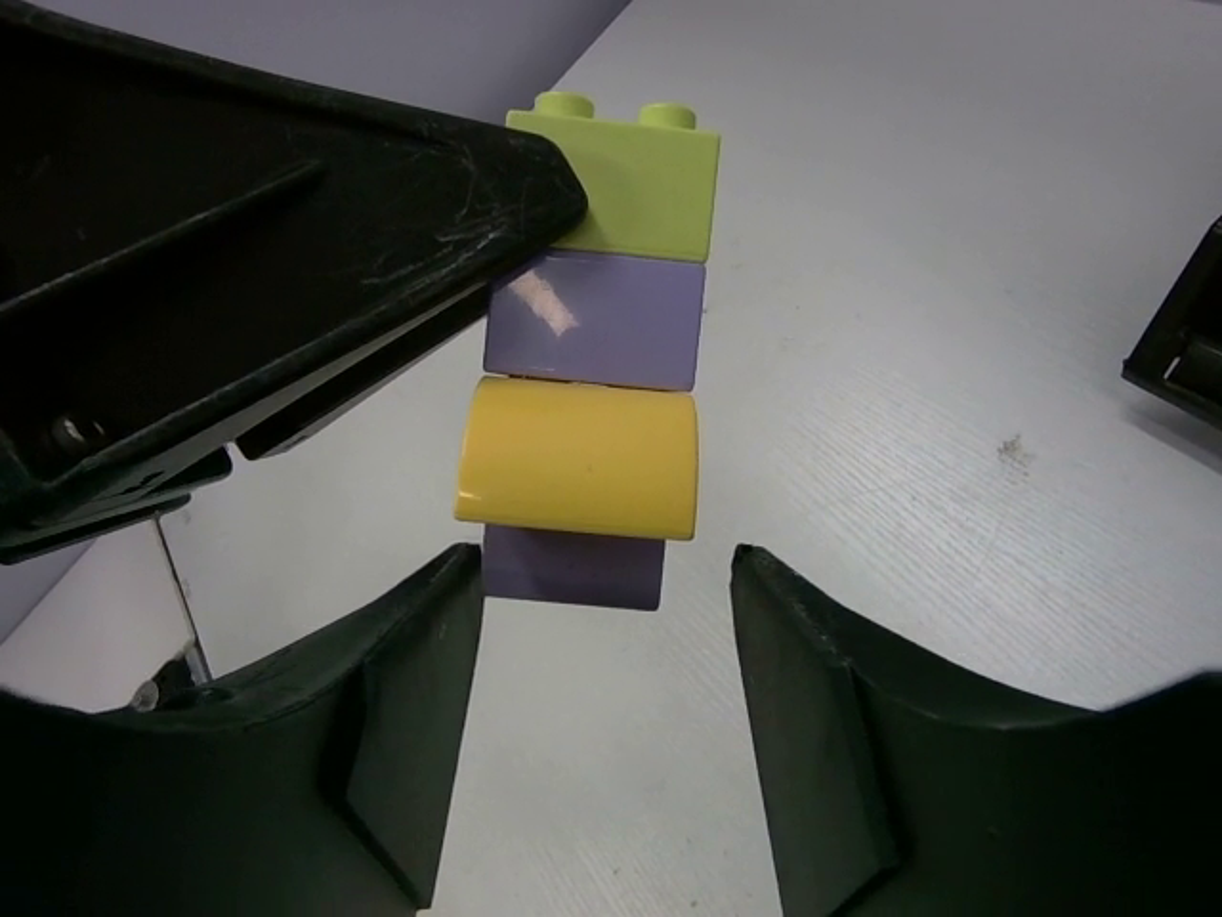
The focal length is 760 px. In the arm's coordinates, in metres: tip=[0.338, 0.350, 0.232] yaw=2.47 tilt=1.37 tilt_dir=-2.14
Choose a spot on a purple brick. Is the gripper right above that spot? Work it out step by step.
Purple brick: pixel (608, 319)
Spot straight below the gripper: (604, 560)
Error right in the picture ≈ 0.023 m
Error up in the picture ≈ 0.019 m
Picture right, in the arm's axes = (cos(yaw), sin(yaw)) = (cos(2.47), sin(2.47)) = (-0.783, 0.622)
Picture up, in the arm's axes = (-sin(yaw), cos(yaw)) = (-0.622, -0.783)
Move = error right × picture right + error up × picture up = 0.023 × (-0.783, 0.622) + 0.019 × (-0.622, -0.783) = (-0.030, -0.001) m
Goal = tip + move = (0.338, 0.350) + (-0.030, -0.001) = (0.308, 0.349) m
Length of the move = √((-0.030)² + (-0.001)²) = 0.030 m
Lined up (within 0.02 m)? 0.030 ≥ 0.02, so no
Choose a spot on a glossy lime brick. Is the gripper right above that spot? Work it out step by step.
Glossy lime brick: pixel (646, 172)
Spot straight below the gripper: (604, 560)
Error right in the picture ≈ 0.033 m
Error up in the picture ≈ 0.038 m
Picture right, in the arm's axes = (cos(yaw), sin(yaw)) = (cos(2.47), sin(2.47)) = (-0.783, 0.622)
Picture up, in the arm's axes = (-sin(yaw), cos(yaw)) = (-0.622, -0.783)
Move = error right × picture right + error up × picture up = 0.033 × (-0.783, 0.622) + 0.038 × (-0.622, -0.783) = (-0.049, -0.009) m
Goal = tip + move = (0.338, 0.350) + (-0.049, -0.009) = (0.289, 0.341) m
Length of the move = √((-0.049)² + (-0.009)²) = 0.050 m
Lined up (within 0.02 m)? 0.050 ≥ 0.02, so no
